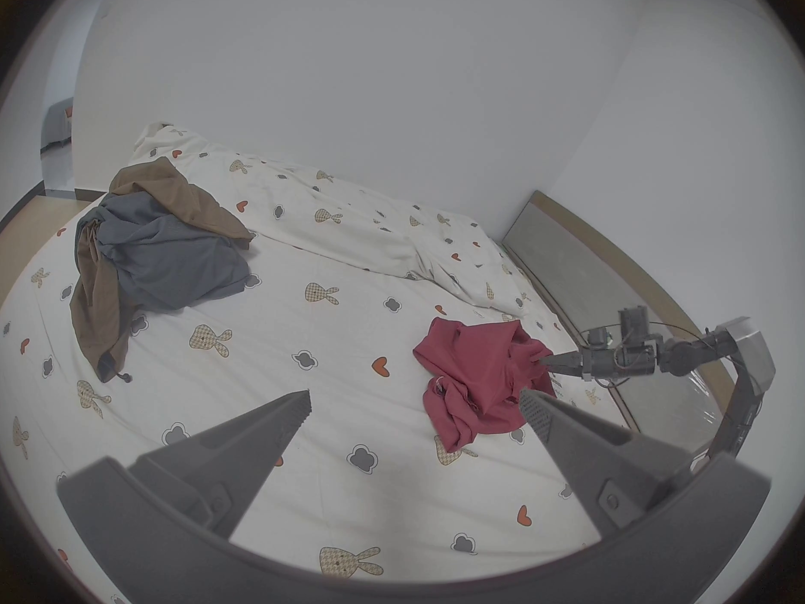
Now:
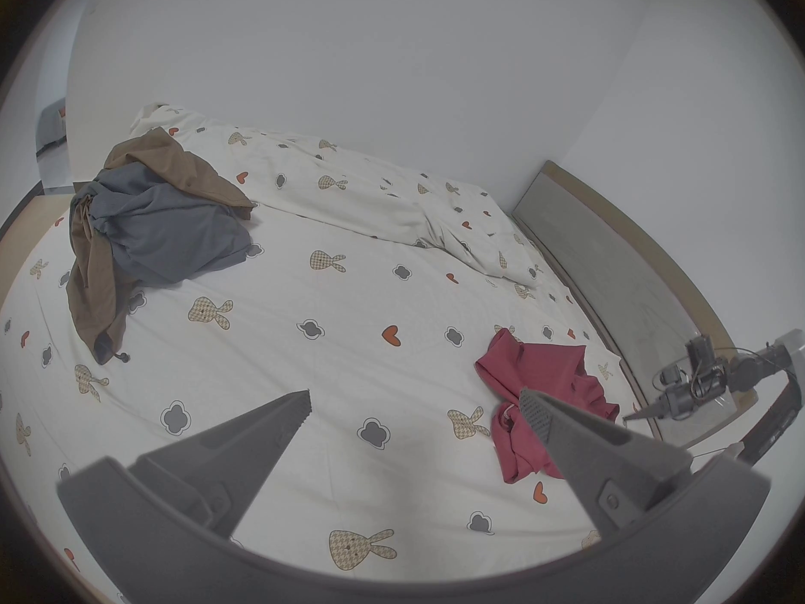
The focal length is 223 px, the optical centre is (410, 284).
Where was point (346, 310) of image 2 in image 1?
[338, 341]
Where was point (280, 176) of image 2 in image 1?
[279, 207]
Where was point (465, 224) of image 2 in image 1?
[454, 255]
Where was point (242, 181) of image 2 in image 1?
[241, 210]
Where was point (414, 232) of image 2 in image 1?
[404, 265]
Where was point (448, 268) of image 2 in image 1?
[437, 299]
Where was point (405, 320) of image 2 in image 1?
[394, 352]
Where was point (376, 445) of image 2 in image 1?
[364, 470]
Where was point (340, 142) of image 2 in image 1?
[336, 173]
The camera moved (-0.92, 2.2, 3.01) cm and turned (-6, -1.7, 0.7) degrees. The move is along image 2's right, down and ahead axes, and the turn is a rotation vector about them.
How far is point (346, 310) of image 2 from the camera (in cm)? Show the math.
Match in image 1: (338, 341)
Lens distortion: small
Corrected for the turn = (338, 341) rotated by (6, 1.7, -0.7) degrees = (347, 317)
Shift in y = 317 − 310 = 7 px, too small to triangulate
Estimated depth ≈ 40.7 cm
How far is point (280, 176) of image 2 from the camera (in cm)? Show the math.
Match in image 1: (279, 207)
Lens distortion: too large to triangulate
Estimated depth ≈ 56.1 cm
